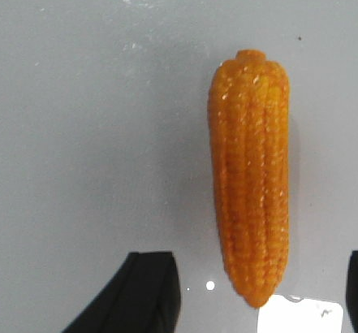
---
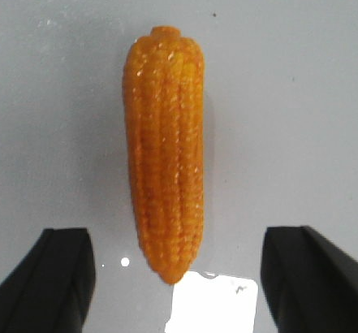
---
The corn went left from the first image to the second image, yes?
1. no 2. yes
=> 2. yes
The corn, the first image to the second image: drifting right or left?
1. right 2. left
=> 2. left
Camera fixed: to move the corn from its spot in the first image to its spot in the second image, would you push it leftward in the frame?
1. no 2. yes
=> 2. yes
